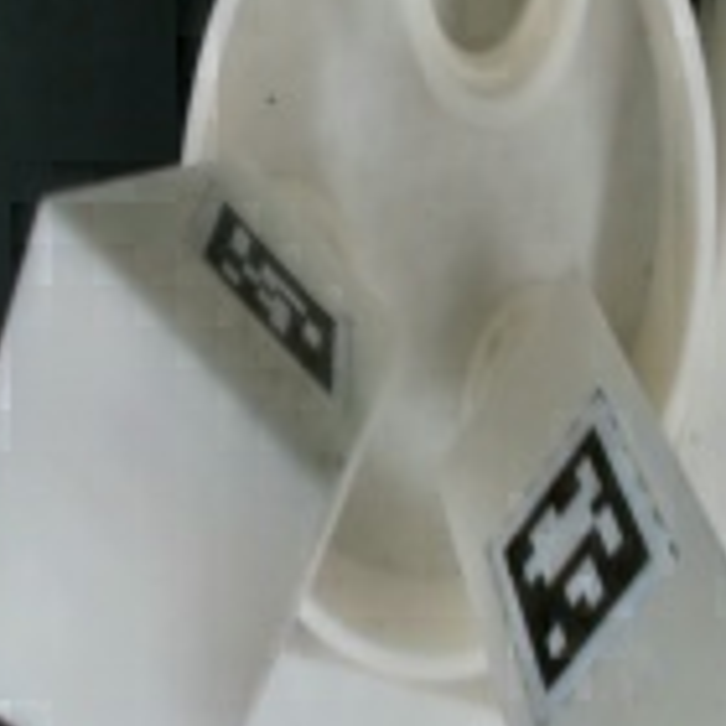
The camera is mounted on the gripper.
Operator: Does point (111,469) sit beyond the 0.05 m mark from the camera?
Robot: Yes
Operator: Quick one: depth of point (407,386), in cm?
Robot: 18.3 cm or so.
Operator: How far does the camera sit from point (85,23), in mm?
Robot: Looks like 173 mm.
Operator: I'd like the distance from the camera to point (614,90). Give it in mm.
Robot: Maybe 171 mm.
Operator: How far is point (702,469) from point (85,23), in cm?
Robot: About 13.7 cm.
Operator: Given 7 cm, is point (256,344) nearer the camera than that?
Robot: No
